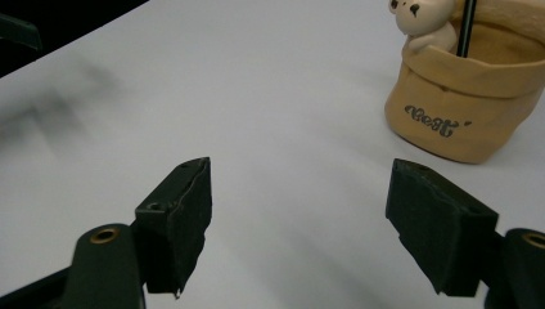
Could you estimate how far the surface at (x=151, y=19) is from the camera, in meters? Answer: 0.484 m
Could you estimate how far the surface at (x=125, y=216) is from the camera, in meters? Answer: 0.222 m
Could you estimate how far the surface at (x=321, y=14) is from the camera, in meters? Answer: 0.352 m
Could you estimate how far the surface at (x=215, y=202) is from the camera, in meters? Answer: 0.210 m
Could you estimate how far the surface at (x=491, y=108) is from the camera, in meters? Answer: 0.146 m
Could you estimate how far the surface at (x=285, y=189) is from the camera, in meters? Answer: 0.202 m
